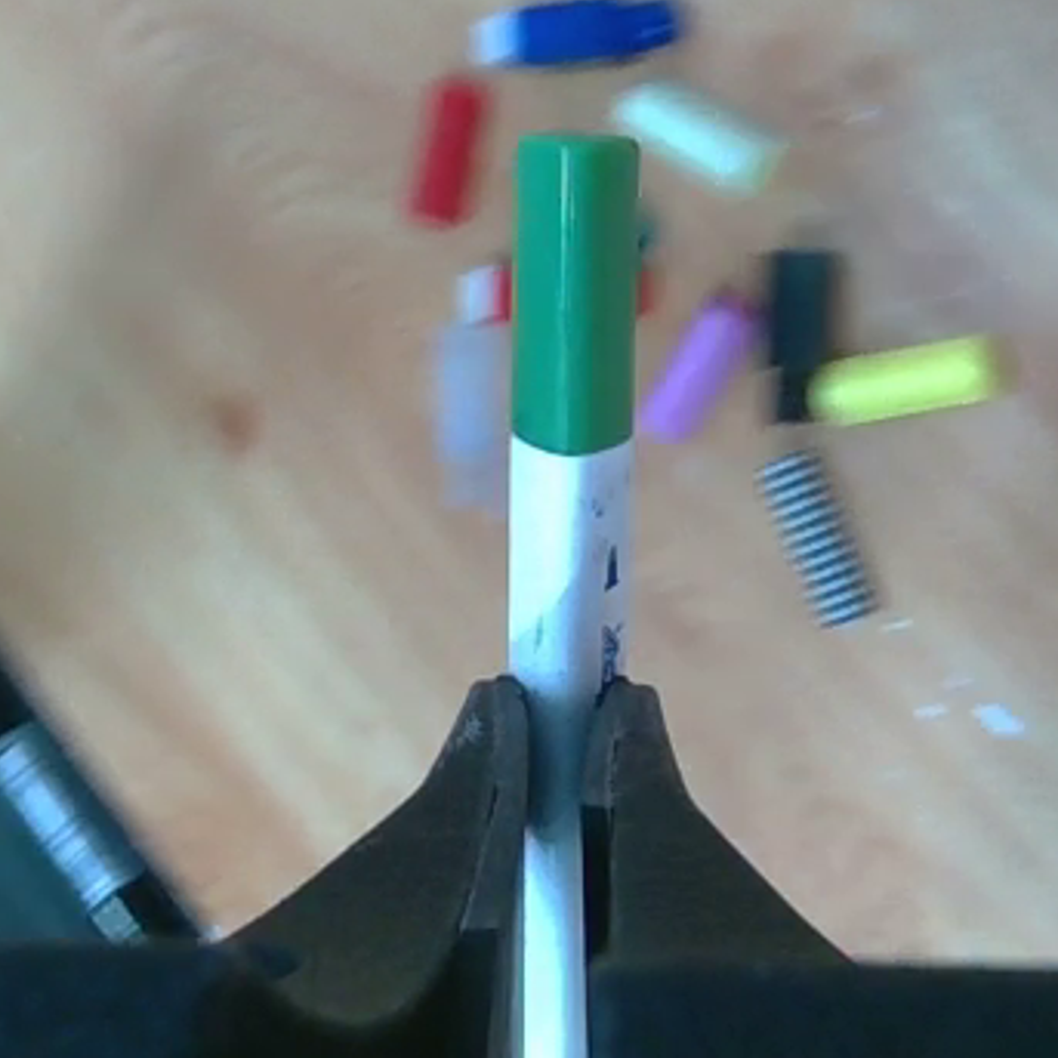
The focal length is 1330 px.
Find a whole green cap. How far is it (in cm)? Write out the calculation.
Position in the image: (575, 297)
Edges: (574, 455), (579, 134)
Span in the image = sqrt((579 - 574)**2 + (455 - 134)**2) = 321 px
Physical span ~ 3.0 cm
Distance from the camera = focal length * physical span / span in the image = 1330 * 3.0 / 321 = 12.4 cm
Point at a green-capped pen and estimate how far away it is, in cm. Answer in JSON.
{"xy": [566, 544], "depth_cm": 13.3}
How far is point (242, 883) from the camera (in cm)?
35.9
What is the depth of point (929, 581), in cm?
25.9
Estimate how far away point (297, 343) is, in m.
0.32
